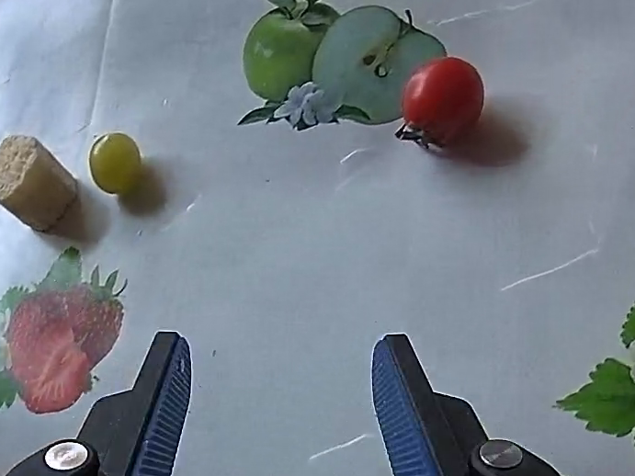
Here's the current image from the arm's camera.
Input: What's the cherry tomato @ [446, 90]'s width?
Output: The width of the cherry tomato @ [446, 90] is 29 mm.
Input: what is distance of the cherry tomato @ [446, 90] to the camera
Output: In camera coordinates, the cherry tomato @ [446, 90] has a depth of 190 mm.
